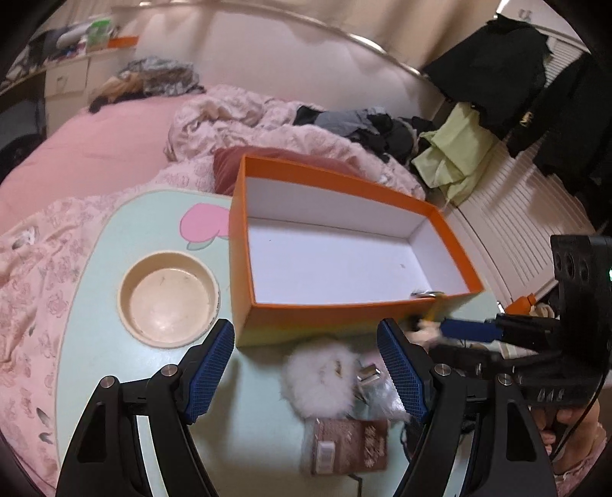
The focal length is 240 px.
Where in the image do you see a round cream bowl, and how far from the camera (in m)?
[168, 298], 0.161 m

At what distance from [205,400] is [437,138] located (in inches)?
47.49

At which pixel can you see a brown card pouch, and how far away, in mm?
(348,444), 112 mm

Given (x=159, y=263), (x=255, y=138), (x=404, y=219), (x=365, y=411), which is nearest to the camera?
(x=365, y=411)

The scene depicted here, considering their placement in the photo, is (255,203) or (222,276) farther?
(255,203)

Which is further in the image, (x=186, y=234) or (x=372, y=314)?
(x=186, y=234)

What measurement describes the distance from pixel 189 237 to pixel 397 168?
0.962 m

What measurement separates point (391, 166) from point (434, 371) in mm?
1021

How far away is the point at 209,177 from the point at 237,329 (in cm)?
30.0

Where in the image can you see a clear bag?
(371, 379)

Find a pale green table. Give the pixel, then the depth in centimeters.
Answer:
(115, 237), 16.6 centimeters

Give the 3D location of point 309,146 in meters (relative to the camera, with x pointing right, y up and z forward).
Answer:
(0.008, 0.274, 0.522)

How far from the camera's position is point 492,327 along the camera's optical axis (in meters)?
0.115

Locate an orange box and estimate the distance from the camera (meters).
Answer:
(344, 317), 0.142 meters

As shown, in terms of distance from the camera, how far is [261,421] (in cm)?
12.5

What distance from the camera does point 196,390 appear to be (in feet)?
0.214

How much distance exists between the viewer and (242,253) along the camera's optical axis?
0.134m

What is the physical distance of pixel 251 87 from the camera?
0.993m

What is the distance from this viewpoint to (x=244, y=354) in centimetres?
15.2

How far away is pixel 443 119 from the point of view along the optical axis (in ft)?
3.469

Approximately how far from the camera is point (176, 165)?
34.4cm

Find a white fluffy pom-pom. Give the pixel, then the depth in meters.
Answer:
[321,382], 0.129 meters

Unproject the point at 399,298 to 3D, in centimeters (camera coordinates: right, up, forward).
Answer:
(10.0, -4.1, 23.6)
